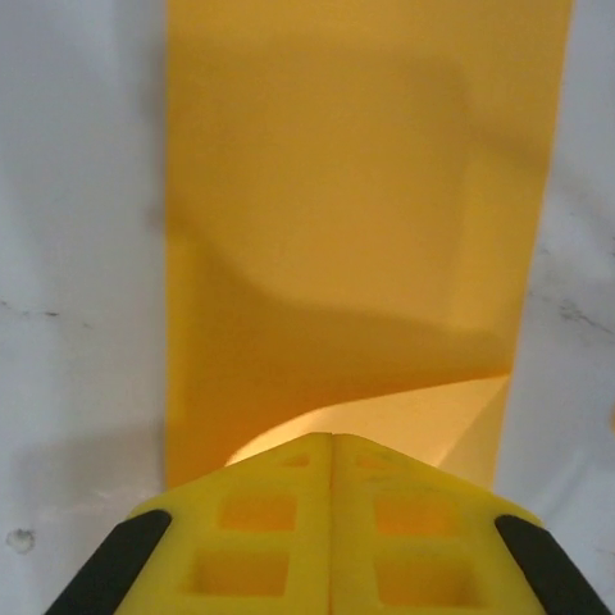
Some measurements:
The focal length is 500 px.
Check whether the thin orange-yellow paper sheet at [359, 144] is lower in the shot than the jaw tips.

No.

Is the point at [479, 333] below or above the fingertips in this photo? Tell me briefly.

In the photo, the point at [479, 333] is above the fingertips.

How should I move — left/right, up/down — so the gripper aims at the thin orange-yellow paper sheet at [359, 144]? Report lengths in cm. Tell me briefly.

0.5 centimetres right and 5.1 centimetres up in the tool frame.

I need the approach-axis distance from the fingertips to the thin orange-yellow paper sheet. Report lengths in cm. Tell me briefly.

Close to 3.8 centimetres.

